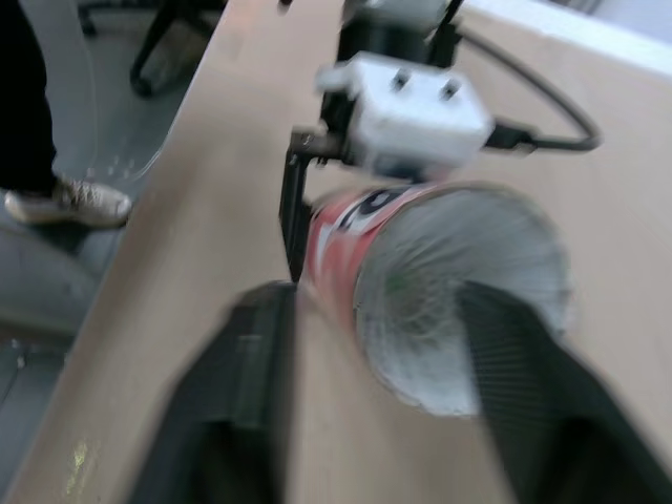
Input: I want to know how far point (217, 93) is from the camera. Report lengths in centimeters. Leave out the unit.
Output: 33.4
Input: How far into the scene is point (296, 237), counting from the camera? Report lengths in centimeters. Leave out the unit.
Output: 21.5
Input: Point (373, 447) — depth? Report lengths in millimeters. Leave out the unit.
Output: 211
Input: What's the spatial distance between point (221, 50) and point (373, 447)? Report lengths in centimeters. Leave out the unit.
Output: 34.6
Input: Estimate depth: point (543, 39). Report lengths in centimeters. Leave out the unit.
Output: 54.5
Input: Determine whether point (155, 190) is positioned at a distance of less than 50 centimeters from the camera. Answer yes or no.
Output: Yes.
